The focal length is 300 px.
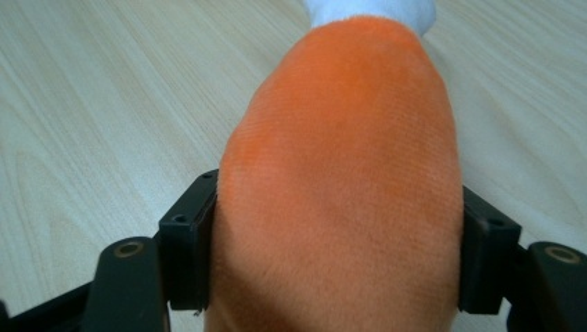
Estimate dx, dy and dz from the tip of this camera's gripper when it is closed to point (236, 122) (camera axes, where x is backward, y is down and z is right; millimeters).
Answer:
(-31, -27, -36)

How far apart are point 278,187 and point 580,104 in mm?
148

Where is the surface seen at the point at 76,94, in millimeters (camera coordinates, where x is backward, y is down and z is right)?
(-158, -37, -114)

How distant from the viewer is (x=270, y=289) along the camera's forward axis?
0.212 ft

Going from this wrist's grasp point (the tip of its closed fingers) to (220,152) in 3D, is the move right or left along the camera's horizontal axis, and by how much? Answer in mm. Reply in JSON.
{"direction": "left", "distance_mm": 42}

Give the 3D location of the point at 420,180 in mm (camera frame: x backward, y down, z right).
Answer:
(-68, 3, 29)

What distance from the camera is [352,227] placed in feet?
0.211

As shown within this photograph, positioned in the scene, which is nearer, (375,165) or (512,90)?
(375,165)

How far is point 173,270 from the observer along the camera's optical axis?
6.9 centimetres

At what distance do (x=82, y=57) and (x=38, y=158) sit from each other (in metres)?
0.060

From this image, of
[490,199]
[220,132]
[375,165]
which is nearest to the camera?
[375,165]

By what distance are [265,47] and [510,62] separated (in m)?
0.119

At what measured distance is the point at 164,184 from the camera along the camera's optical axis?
137 mm

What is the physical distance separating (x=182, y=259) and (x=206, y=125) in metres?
0.088

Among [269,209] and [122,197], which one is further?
[122,197]

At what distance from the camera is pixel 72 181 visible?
0.142m

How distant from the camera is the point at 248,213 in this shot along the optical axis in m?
0.069

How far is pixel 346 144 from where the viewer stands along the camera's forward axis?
0.223 feet

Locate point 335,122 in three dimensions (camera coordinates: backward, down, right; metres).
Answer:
(-0.069, -0.010, 0.010)

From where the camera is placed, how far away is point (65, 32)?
6.78 inches

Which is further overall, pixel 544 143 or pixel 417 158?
pixel 544 143

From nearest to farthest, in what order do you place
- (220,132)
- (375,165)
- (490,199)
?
1. (375,165)
2. (490,199)
3. (220,132)

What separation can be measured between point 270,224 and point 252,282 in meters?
0.013

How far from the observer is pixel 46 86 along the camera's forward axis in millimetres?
161

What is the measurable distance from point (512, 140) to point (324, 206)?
11.1 centimetres

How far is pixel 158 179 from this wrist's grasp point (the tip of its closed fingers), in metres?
0.075

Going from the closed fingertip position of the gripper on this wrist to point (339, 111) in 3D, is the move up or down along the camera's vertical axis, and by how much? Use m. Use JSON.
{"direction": "up", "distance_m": 0.019}
